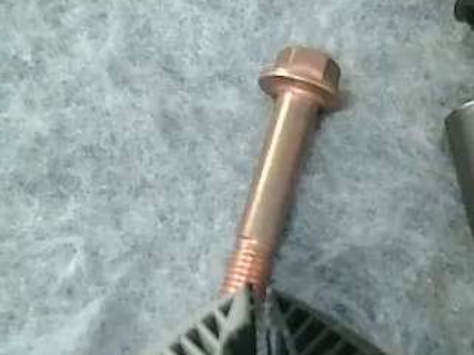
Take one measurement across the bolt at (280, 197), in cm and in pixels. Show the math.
Physical size ≈ 5.3 cm
Edge pixels: (263, 295), (307, 48)
Apparent size = √((307 - 263)² + (295 - 48)²) = 251 px
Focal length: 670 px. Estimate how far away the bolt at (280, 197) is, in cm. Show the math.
Distance from the camera = focal length · physical size / apparent size = 670 · 5.3 / 251 = 14.1 cm
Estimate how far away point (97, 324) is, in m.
0.141
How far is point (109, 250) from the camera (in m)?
0.144
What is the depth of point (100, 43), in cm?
15.1
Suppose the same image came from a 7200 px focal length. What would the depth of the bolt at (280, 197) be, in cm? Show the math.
Distance from the camera = focal length · physical size / apparent size = 7200 · 5.3 / 251 = 152.0 cm
